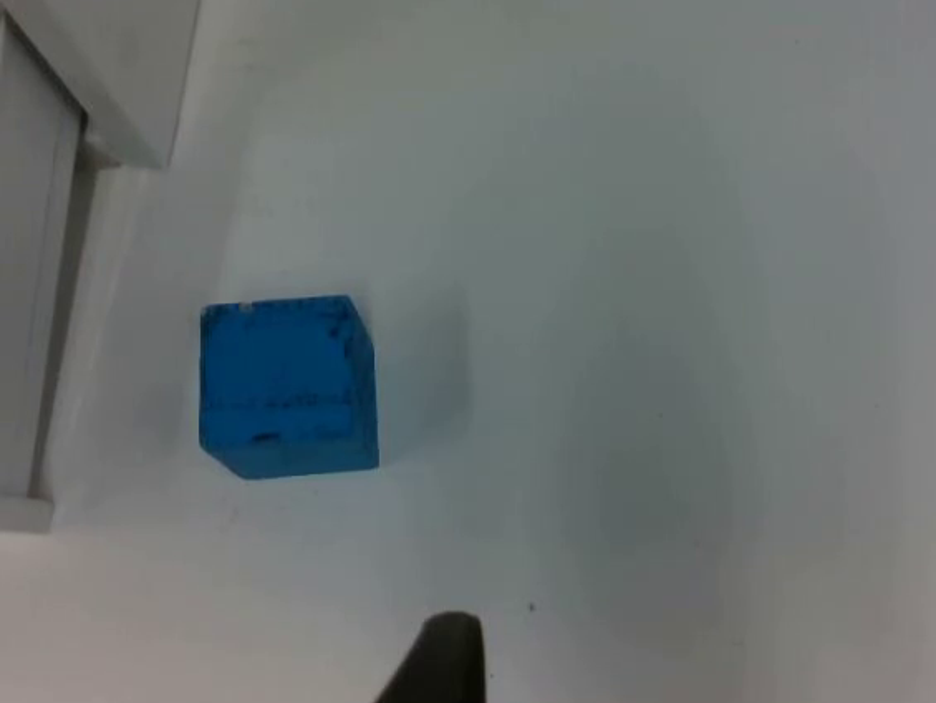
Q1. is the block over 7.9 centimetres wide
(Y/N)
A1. N

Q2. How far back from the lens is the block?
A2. about 33.0 centimetres

